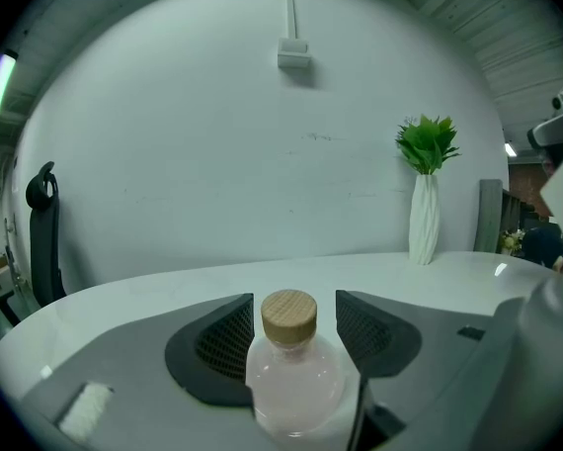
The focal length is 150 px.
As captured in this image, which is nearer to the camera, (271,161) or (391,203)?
(271,161)

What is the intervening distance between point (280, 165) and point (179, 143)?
0.904ft

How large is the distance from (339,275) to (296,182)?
0.779 ft

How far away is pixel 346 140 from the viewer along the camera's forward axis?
0.339 meters

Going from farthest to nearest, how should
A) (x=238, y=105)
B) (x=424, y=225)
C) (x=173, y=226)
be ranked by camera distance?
(x=173, y=226) → (x=238, y=105) → (x=424, y=225)

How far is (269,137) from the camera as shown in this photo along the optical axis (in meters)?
0.333

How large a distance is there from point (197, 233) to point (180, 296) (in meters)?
0.175

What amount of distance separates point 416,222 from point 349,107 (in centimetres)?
35.3

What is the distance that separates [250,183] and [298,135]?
16.9 centimetres

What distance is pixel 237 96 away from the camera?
0.308m

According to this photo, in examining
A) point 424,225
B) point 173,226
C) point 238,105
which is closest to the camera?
point 424,225

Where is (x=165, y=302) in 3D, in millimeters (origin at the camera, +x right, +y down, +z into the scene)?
(-206, 134, 214)

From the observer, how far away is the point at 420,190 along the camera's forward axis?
0.253m

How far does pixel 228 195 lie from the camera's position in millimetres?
354

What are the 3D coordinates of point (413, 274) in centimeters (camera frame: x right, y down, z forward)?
(28.9, 11.2, 25.0)

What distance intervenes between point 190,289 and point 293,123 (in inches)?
17.24

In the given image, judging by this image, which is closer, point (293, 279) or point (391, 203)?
point (293, 279)

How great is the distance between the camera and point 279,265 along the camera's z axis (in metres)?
0.353

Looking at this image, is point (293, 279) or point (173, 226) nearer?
point (293, 279)

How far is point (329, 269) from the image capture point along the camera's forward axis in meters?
0.320

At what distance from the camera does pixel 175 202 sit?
351mm

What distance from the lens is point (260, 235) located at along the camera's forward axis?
375mm

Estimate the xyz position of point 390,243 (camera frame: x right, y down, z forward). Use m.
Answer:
(0.339, 0.059, 0.395)
